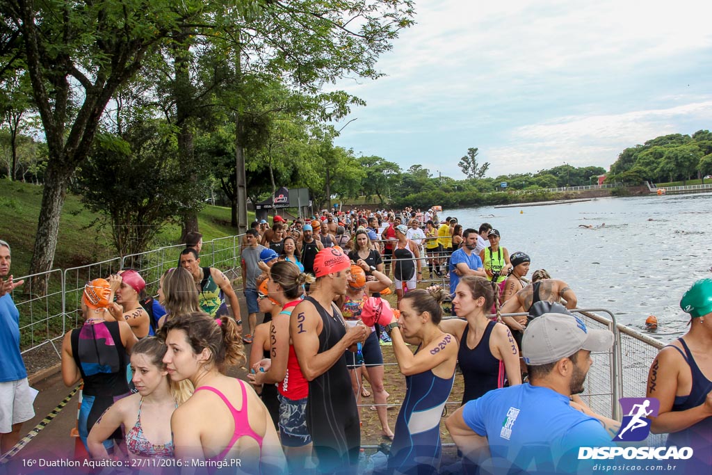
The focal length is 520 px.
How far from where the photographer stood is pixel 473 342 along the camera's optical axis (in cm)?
351

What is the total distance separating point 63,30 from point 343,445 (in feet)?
33.4

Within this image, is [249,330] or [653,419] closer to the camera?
[653,419]

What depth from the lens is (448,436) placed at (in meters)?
5.22

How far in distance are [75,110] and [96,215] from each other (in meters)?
6.66

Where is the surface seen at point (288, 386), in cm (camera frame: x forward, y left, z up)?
(367, 47, -105)

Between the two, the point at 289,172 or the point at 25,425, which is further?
the point at 289,172

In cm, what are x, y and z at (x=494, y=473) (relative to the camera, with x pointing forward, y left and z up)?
(223, -59, -101)

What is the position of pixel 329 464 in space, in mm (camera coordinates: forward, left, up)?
(3443, 177, -1497)

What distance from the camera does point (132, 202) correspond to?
13047mm

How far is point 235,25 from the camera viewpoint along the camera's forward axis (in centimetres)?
1027

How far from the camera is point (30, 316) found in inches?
362

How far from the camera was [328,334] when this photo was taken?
137 inches

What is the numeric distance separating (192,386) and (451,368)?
1.56 m

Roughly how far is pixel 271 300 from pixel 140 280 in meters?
1.20

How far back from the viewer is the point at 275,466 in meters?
2.43

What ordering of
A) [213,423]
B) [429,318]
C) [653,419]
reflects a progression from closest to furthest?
[213,423]
[653,419]
[429,318]

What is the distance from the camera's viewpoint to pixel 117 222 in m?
13.1

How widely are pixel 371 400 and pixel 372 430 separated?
0.93 m

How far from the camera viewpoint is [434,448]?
324 centimetres

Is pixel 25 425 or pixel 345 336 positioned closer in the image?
pixel 345 336

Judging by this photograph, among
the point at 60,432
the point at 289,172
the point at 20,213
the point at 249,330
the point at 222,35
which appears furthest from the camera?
the point at 289,172

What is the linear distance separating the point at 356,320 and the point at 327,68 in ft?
29.4
